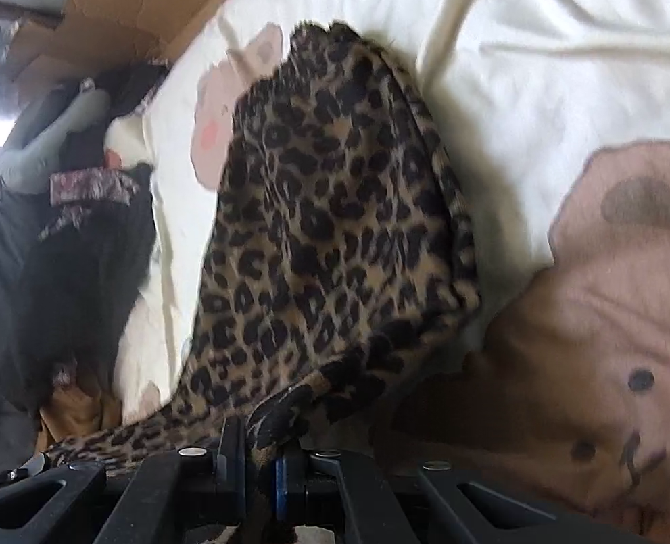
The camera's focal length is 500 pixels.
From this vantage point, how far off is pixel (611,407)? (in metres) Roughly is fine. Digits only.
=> 0.17
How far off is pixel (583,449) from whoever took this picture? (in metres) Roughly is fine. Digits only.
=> 0.18
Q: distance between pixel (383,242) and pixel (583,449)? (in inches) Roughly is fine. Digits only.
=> 6
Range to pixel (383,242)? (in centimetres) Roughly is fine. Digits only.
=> 28
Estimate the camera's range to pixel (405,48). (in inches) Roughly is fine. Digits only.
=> 12
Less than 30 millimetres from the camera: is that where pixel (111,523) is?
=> No
